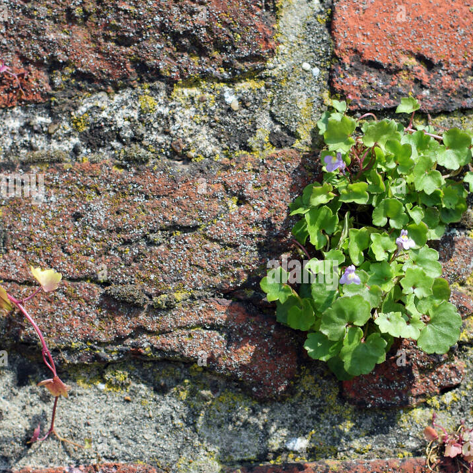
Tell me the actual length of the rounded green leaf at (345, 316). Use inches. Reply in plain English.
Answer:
It measures roughly 0.7 inches.
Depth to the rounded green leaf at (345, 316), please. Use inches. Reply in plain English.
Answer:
Its depth is about 11.0 inches.
